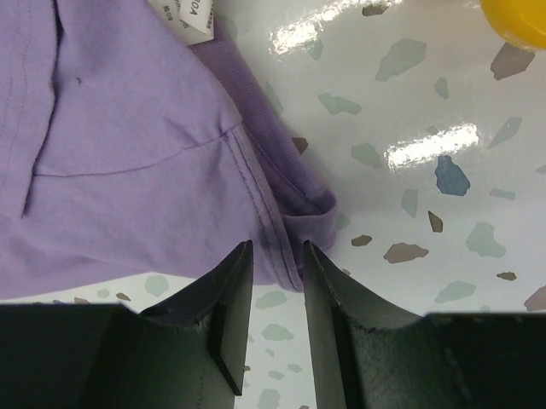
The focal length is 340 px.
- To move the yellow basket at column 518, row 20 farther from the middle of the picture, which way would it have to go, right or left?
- Right.
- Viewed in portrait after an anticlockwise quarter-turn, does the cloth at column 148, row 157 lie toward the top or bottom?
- Bottom.
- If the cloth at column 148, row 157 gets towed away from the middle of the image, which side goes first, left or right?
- Left.
